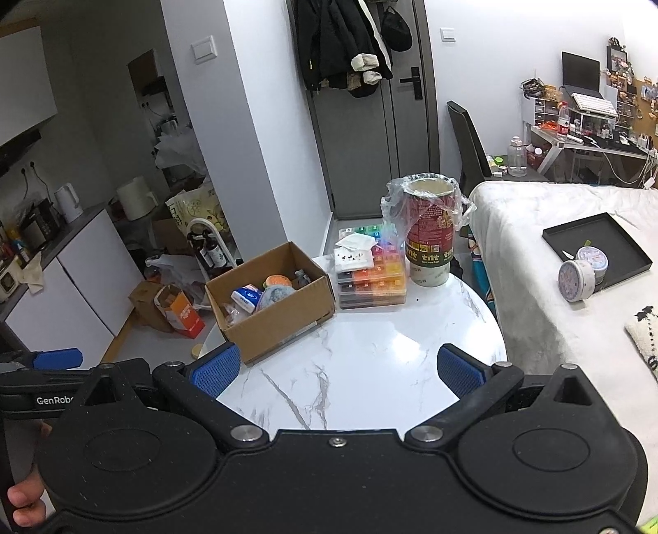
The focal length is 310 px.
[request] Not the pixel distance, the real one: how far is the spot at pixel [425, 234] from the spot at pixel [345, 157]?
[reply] Just about 1.61 metres.
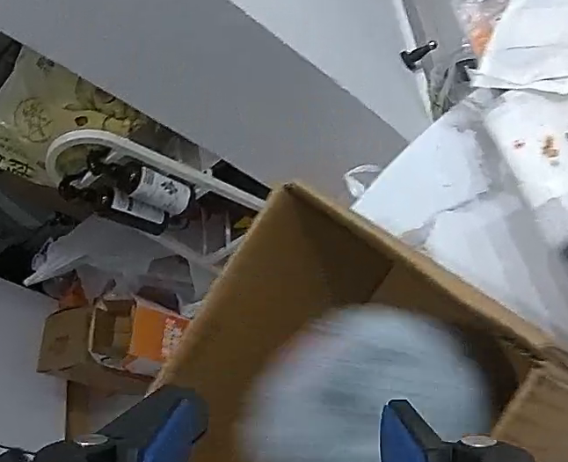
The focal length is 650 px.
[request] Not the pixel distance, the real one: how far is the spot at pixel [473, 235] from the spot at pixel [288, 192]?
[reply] Just about 0.11 metres.
